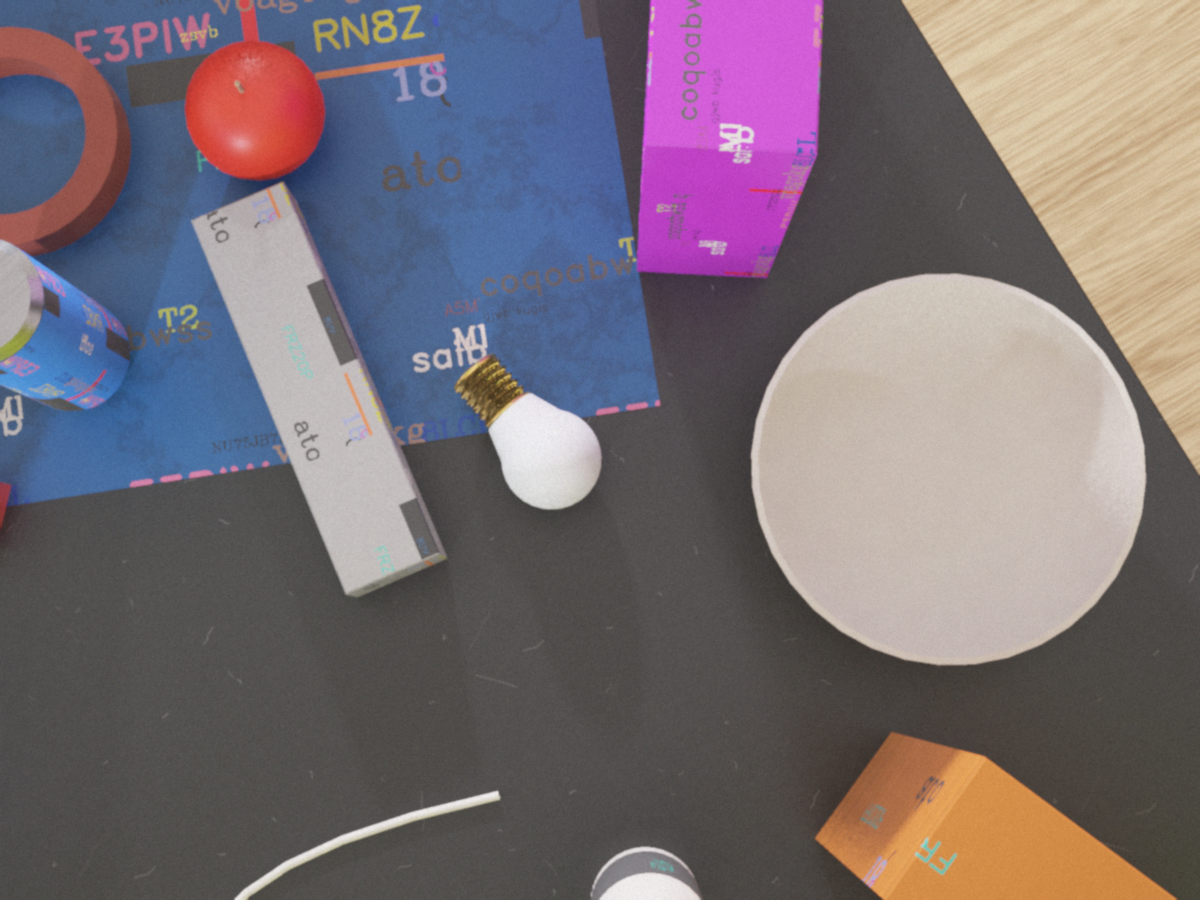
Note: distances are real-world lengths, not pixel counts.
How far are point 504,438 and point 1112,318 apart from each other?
1146mm

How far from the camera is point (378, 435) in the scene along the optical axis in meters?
0.778

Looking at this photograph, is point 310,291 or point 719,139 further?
point 310,291

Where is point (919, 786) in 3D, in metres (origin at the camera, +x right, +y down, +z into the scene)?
(0.122, 0.129, 0.661)

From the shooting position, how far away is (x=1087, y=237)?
69.94 inches

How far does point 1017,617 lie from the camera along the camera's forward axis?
30.34 inches

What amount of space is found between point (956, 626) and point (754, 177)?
24.2 cm

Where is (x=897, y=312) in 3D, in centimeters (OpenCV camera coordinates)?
(13.5, -6.2, 78.5)

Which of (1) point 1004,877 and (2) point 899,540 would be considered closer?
(1) point 1004,877

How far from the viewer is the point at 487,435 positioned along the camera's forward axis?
32.07 inches

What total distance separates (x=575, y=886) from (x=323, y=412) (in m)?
0.244

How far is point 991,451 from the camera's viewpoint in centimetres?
80.8

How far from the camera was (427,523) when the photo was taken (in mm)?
775

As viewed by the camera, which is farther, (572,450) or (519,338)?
(519,338)

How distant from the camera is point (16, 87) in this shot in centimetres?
83.6

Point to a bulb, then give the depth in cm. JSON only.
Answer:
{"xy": [532, 437], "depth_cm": 77.1}

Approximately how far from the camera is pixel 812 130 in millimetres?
620

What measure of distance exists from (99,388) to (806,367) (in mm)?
323
